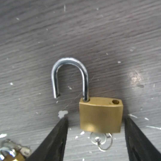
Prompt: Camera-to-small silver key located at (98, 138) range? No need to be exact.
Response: approximately 10cm

